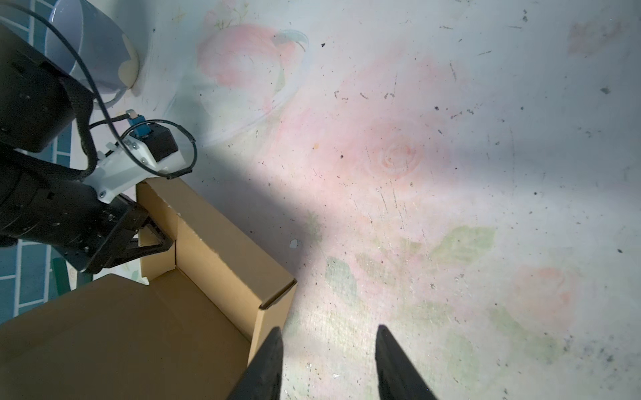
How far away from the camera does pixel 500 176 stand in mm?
185

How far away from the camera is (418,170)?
0.688ft

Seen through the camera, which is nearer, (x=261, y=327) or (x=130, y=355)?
(x=261, y=327)

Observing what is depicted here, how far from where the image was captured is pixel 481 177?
190mm

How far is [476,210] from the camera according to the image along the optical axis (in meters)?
0.19

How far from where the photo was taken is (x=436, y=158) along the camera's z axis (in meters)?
0.20

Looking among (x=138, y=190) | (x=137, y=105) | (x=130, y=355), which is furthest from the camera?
(x=137, y=105)

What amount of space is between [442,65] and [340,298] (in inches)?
9.04

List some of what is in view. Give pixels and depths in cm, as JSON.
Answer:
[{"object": "counter", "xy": [451, 173], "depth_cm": 19.9}]

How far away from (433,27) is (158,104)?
400 millimetres

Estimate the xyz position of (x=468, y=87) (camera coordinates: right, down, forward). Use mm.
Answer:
(122, -98, 195)

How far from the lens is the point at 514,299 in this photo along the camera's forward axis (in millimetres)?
181

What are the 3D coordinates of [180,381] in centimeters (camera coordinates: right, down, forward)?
(-14.0, 15.3, 21.5)

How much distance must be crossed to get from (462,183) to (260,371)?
0.20 m

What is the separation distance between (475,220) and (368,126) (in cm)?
12.6

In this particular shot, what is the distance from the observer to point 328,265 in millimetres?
244

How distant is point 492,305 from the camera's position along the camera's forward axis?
0.613 feet

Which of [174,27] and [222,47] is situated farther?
[174,27]
